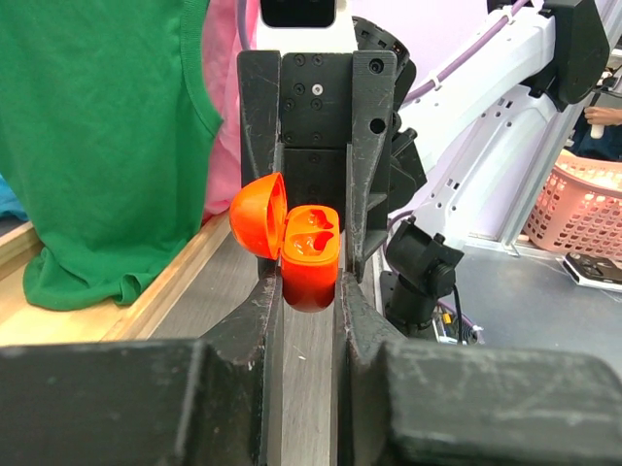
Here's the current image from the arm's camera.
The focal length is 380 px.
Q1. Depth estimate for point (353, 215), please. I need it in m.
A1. The camera is 0.160 m from point (353, 215).

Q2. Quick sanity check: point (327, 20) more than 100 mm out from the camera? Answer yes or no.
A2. yes

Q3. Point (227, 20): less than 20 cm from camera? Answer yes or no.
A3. no

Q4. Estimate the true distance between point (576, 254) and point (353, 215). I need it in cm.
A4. Close to 81.0 cm.

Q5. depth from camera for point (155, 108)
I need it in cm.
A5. Close to 42.6 cm.

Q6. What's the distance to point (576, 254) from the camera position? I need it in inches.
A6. Point (576, 254) sits about 30.5 in away.

